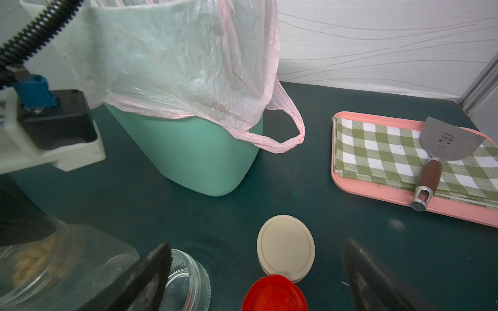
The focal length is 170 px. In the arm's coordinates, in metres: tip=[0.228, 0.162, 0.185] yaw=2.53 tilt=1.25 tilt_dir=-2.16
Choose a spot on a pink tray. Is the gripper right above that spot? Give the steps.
Pink tray: pixel (364, 188)
Where the gripper would land: (264, 299)
Offset right in the picture ≈ 0.181 m
Offset up in the picture ≈ 0.148 m
Picture right, in the arm's axes = (cos(yaw), sin(yaw)) = (cos(2.53), sin(2.53)) = (-0.819, 0.574)
Picture up, in the arm's axes = (-sin(yaw), cos(yaw)) = (-0.574, -0.819)
Move = offset right × picture right + offset up × picture up = 0.181 × (-0.819, 0.574) + 0.148 × (-0.574, -0.819) = (-0.233, -0.017) m
Target = tip + move = (0.228, 0.162) + (-0.233, -0.017) = (-0.005, 0.145) m
Distance to move = √((-0.233)² + (-0.017)²) = 0.234 m
Lined up (within 0.02 m)? 0.234 ≥ 0.02, so no
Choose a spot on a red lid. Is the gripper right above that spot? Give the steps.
Red lid: pixel (274, 294)
Where the gripper would land: (264, 299)
Offset right in the picture ≈ 0.012 m
Offset up in the picture ≈ 0.004 m
Picture right, in the arm's axes = (cos(yaw), sin(yaw)) = (cos(2.53), sin(2.53)) = (-0.819, 0.574)
Picture up, in the arm's axes = (-sin(yaw), cos(yaw)) = (-0.574, -0.819)
Move = offset right × picture right + offset up × picture up = 0.012 × (-0.819, 0.574) + 0.004 × (-0.574, -0.819) = (-0.012, 0.004) m
Target = tip + move = (0.228, 0.162) + (-0.012, 0.004) = (0.216, 0.166) m
Distance to move = √((-0.012)² + 0.004²) = 0.013 m
Lined up (within 0.02 m)? 0.013 < 0.02, so yes
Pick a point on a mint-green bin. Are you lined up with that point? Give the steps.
Mint-green bin: pixel (192, 150)
Where the gripper would land: (264, 299)
Offset right in the picture ≈ -0.086 m
Offset up in the picture ≈ 0.128 m
Picture right, in the arm's axes = (cos(yaw), sin(yaw)) = (cos(2.53), sin(2.53)) = (-0.819, 0.574)
Picture up, in the arm's axes = (-sin(yaw), cos(yaw)) = (-0.574, -0.819)
Move = offset right × picture right + offset up × picture up = -0.086 × (-0.819, 0.574) + 0.128 × (-0.574, -0.819) = (-0.003, -0.154) m
Target = tip + move = (0.228, 0.162) + (-0.003, -0.154) = (0.225, 0.008) m
Distance to move = √((-0.003)² + (-0.154)²) = 0.154 m
Lined up (within 0.02 m)? 0.154 ≥ 0.02, so no
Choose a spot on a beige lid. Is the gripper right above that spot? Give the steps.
Beige lid: pixel (286, 244)
Where the gripper would land: (264, 299)
Offset right in the picture ≈ 0.033 m
Offset up in the picture ≈ 0.057 m
Picture right, in the arm's axes = (cos(yaw), sin(yaw)) = (cos(2.53), sin(2.53)) = (-0.819, 0.574)
Picture up, in the arm's axes = (-sin(yaw), cos(yaw)) = (-0.574, -0.819)
Move = offset right × picture right + offset up × picture up = 0.033 × (-0.819, 0.574) + 0.057 × (-0.574, -0.819) = (-0.060, -0.028) m
Target = tip + move = (0.228, 0.162) + (-0.060, -0.028) = (0.168, 0.134) m
Distance to move = √((-0.060)² + (-0.028)²) = 0.066 m
Lined up (within 0.02 m)? 0.066 ≥ 0.02, so no
